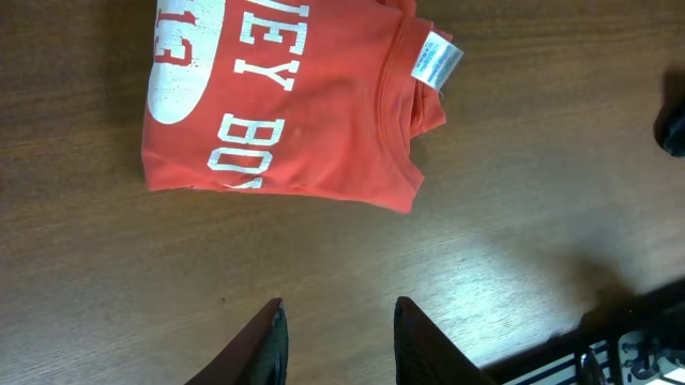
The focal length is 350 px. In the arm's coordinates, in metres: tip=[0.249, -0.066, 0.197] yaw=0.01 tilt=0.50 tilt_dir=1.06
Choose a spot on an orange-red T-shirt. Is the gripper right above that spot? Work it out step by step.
Orange-red T-shirt: at (291, 106)
Where the gripper would land: (279, 225)
Gap right in the image: about 0.004 m
Gap up in the image: about 0.090 m
Image right, in the arm's axes = (cos(yaw), sin(yaw)) = (cos(0.01), sin(0.01)) = (1.000, 0.010)
Image up, in the arm's axes = (-sin(yaw), cos(yaw)) = (-0.010, 1.000)
Move = gap right * image right + gap up * image up = 0.004 * (1.000, 0.010) + 0.090 * (-0.010, 1.000) = (0.003, 0.090) m
New position = tip + move = (0.249, -0.066) + (0.003, 0.090) = (0.252, 0.024) m
Length of the move = sqrt(0.003^2 + 0.090^2) = 0.090 m
Lined up (within 0.02 m)? 0.090 >= 0.02, so no
